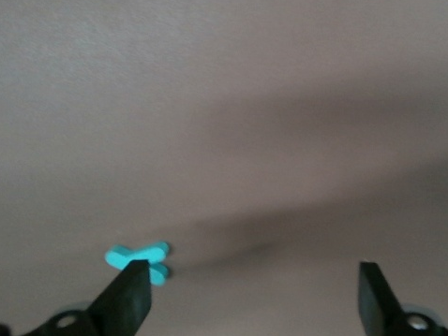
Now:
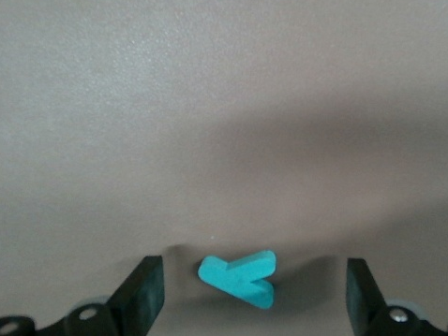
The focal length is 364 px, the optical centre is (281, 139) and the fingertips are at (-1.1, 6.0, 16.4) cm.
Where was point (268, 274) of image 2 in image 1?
[160, 260]
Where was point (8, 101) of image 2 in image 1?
out of view
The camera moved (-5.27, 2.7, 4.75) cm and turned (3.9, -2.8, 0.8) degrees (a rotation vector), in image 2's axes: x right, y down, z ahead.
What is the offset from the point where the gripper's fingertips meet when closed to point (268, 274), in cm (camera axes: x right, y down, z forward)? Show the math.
Match in image 1: (160, 260)
Lens distortion: small
Without the rotation = (160, 260) rotated by (-3.9, 2.8, -0.8) degrees = (179, 288)
Parallax in x = 179 - 268 = -89 px
Pixels from centre = 179 - 281 = -102 px
Depth = (focal length · move right - pixels from centre · move ahead) / parallax = (364 · (-5.27) - (-102) · 4.75) / (-89) = (-1918.28 - (-484.5)) / (-89) = -1433.78 / (-89) = 16.1 cm
Right of the camera = (x - centre x) · depth / focal length = (268 - 281) · 16.1 / 364 = -0.6 cm
Down from the camera = (y - centre y) · depth / focal length = (274 - 139) · 16.1 / 364 = 6.0 cm
Offset = (right, down, depth) - fingertips = (-0.6, 6.0, 16.1) - (-1.1, 6.0, 16.4) = (0.5, 0.0, -0.3) cm
Would the fingertips close on that exact spot? yes
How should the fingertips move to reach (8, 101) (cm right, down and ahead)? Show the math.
Match in image 1: out of view, so can't triangulate
Depth ≈ 15.5 cm
Right of the camera ≈ -11.8 cm
Down from the camera ≈ -1.6 cm
Offset = (right, down, depth) - fingertips = (-11.8, -1.6, 15.5) - (-1.1, 6.0, 16.4) = (-10.7, -7.6, -0.9) cm
Would the fingertips close on that exact spot? no
